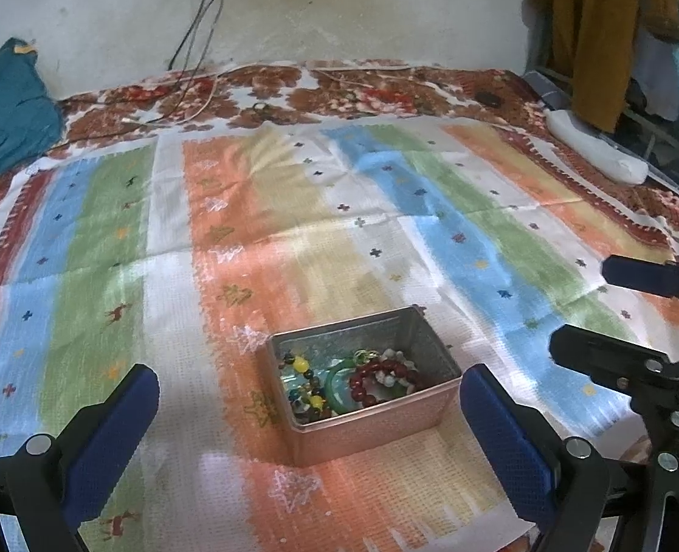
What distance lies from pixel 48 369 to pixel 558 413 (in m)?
0.526

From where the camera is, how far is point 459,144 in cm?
84.8

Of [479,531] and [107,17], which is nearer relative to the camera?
[479,531]

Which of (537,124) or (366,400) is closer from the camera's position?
(366,400)

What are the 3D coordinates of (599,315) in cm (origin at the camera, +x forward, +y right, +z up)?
(44.1, 37.6, -5.9)

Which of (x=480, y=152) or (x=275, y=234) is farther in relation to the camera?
(x=480, y=152)

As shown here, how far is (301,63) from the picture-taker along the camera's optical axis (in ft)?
3.339

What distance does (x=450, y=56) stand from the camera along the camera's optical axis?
1.153 metres

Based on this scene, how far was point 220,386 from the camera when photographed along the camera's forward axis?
31.7 cm

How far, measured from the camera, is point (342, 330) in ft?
1.069

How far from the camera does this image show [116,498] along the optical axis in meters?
0.214

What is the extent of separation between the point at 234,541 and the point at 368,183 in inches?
22.02

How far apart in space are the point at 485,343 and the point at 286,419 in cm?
23.5

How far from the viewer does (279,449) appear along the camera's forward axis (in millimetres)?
284

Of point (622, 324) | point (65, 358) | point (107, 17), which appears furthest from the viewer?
point (107, 17)

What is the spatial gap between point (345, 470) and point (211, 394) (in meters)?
0.135

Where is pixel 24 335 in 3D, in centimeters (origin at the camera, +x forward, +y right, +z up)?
(31.4, -36.1, -7.3)

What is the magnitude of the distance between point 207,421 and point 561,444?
284 mm

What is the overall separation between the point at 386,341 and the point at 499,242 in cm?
30.3

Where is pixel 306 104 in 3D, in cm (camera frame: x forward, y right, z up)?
(90.6, -8.0, 44.8)

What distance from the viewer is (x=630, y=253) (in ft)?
1.895

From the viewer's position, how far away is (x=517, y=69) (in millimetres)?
1242

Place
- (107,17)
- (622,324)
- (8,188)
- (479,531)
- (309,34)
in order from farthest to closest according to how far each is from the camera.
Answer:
1. (309,34)
2. (107,17)
3. (8,188)
4. (622,324)
5. (479,531)
